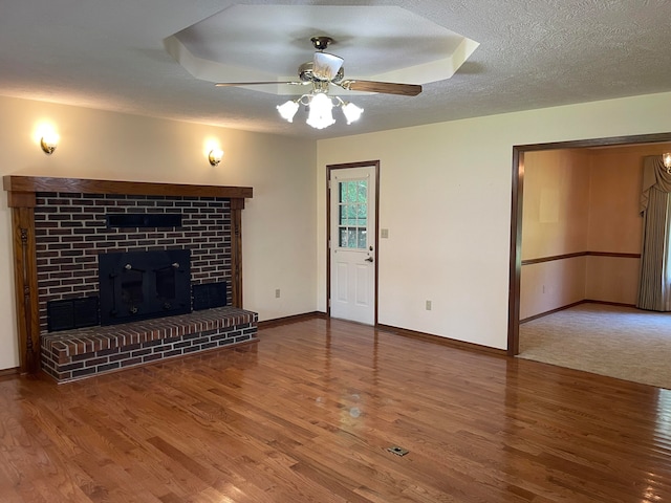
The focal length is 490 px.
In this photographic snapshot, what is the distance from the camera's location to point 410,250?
569cm

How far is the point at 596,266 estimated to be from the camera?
26.0 feet

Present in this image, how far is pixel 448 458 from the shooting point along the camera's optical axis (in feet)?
9.35

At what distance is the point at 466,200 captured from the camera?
5.16 meters

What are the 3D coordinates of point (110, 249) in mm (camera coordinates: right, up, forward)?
(-2205, 15, 4766)

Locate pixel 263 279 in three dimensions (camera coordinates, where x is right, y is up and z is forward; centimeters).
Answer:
(-90, -35, 612)

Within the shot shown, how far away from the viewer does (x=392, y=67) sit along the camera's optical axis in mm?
3762

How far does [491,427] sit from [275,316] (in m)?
3.52

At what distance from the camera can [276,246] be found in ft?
20.5

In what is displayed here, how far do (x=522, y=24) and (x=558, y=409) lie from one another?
264 cm

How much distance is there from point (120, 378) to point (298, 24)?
10.5ft

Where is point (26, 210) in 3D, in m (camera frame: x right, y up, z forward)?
(-2.67, 0.36, 4.20)

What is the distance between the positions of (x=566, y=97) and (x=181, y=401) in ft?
13.0

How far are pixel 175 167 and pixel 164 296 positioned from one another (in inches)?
54.7

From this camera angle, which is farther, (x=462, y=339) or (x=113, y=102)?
(x=462, y=339)

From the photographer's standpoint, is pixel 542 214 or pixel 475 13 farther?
pixel 542 214

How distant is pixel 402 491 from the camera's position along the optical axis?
250 centimetres

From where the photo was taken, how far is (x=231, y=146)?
5.68 meters

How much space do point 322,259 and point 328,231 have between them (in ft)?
1.35

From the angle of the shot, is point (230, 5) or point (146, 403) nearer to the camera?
point (230, 5)

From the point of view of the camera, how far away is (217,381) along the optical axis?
13.5 ft

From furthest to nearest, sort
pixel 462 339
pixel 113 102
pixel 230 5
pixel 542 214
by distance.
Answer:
pixel 542 214 → pixel 462 339 → pixel 113 102 → pixel 230 5

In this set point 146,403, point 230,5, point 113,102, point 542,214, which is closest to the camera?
point 230,5
